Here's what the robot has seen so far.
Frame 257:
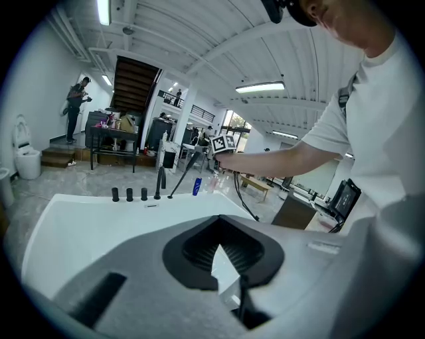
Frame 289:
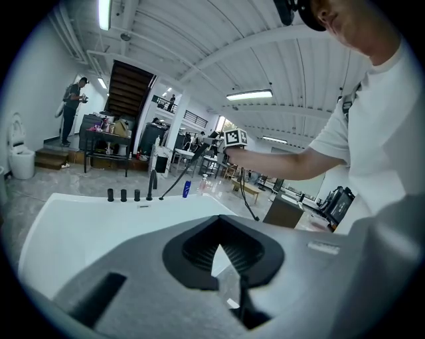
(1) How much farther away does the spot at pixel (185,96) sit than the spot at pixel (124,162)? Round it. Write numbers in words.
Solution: forty-eight centimetres
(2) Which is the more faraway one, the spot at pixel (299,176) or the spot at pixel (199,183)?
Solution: the spot at pixel (199,183)
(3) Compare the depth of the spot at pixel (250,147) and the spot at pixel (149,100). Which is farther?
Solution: the spot at pixel (250,147)
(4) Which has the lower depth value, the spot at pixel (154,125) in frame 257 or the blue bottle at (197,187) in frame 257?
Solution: the blue bottle at (197,187) in frame 257
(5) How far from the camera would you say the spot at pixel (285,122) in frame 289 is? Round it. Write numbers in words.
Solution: three hundred one centimetres
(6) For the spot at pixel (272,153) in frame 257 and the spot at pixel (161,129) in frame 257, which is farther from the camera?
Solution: the spot at pixel (161,129) in frame 257
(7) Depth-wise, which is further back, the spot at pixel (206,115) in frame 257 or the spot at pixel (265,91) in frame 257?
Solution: the spot at pixel (206,115) in frame 257
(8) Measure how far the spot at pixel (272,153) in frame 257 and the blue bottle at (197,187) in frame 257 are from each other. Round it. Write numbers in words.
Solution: seventy-three centimetres
